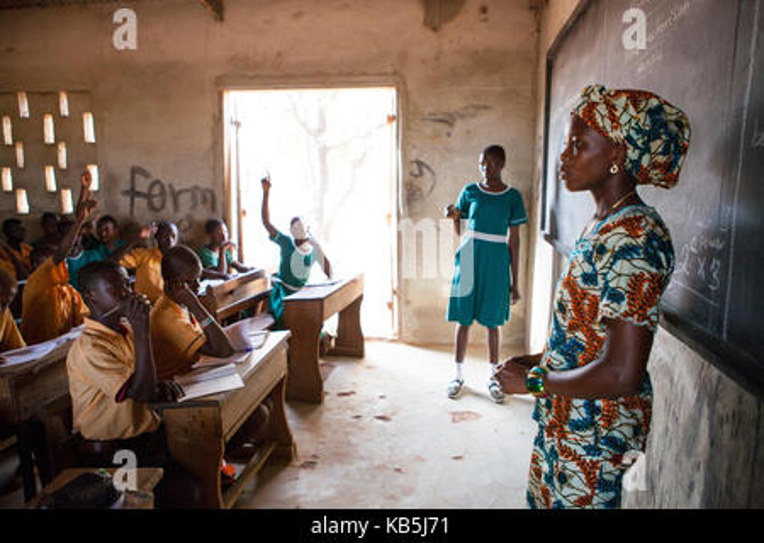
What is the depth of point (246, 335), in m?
2.770
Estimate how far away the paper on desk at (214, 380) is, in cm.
220.3
